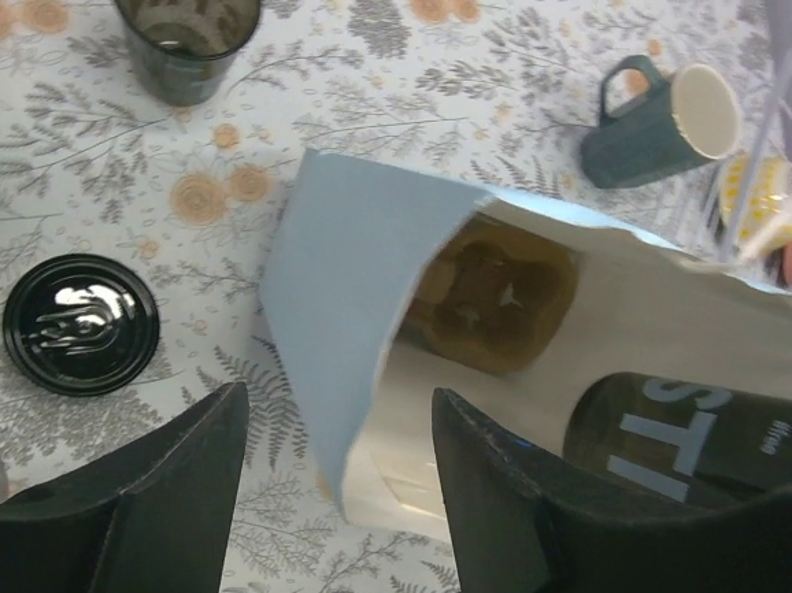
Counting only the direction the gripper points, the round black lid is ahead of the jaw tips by 144 millimetres.
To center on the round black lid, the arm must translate left.
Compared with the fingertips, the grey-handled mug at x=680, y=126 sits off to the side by 273 millimetres right.
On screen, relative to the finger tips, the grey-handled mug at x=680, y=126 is higher.
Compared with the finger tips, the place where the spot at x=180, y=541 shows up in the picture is lower.
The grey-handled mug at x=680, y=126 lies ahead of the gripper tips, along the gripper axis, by 325 millimetres.
